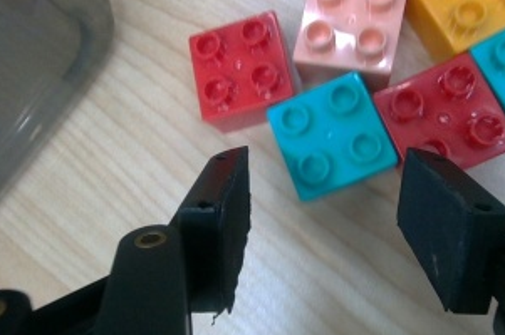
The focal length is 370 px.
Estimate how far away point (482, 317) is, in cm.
11.3
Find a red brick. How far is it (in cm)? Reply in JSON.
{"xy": [244, 67], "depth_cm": 12.0}
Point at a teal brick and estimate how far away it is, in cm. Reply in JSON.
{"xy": [331, 136], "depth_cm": 11.1}
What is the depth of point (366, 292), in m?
0.121
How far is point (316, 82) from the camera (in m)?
0.126
